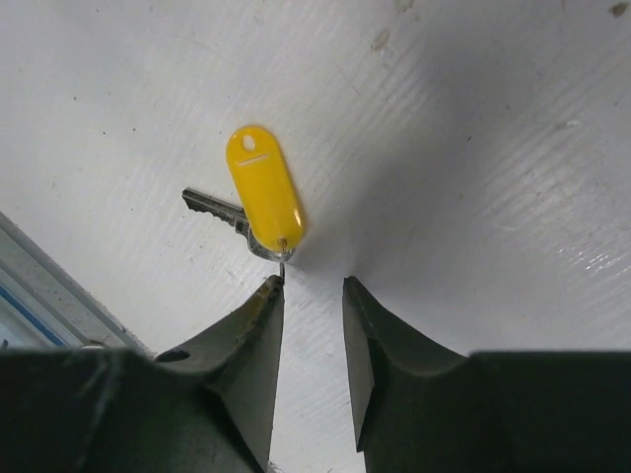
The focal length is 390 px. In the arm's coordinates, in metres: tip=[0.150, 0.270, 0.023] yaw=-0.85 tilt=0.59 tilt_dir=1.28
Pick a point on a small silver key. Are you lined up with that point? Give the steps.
Small silver key: at (231, 214)
Where the gripper would land: (318, 277)
Gap right in the image ≈ -0.037 m
Gap up in the image ≈ 0.023 m
Image right, in the arm's axes = (cos(yaw), sin(yaw)) = (cos(-0.85), sin(-0.85)) = (0.660, -0.751)
Image up, in the arm's axes = (-sin(yaw), cos(yaw)) = (0.751, 0.660)
Move = gap right * image right + gap up * image up = -0.037 * (0.660, -0.751) + 0.023 * (0.751, 0.660) = (-0.007, 0.043) m
Goal = tip + move = (0.150, 0.270) + (-0.007, 0.043) = (0.143, 0.313) m
Distance to move = sqrt((-0.007)^2 + 0.043^2) = 0.044 m
Lined up (within 0.02 m)? 0.044 >= 0.02, so no
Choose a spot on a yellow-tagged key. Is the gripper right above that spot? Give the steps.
Yellow-tagged key: at (254, 160)
Where the gripper would land: (318, 277)
Gap right in the image ≈ -0.023 m
Gap up in the image ≈ 0.047 m
Image right, in the arm's axes = (cos(yaw), sin(yaw)) = (cos(-0.85), sin(-0.85)) = (0.660, -0.751)
Image up, in the arm's axes = (-sin(yaw), cos(yaw)) = (0.751, 0.660)
Move = gap right * image right + gap up * image up = -0.023 * (0.660, -0.751) + 0.047 * (0.751, 0.660) = (0.020, 0.048) m
Goal = tip + move = (0.150, 0.270) + (0.020, 0.048) = (0.170, 0.318) m
Distance to move = sqrt(0.020^2 + 0.048^2) = 0.052 m
Lined up (within 0.02 m)? 0.052 >= 0.02, so no
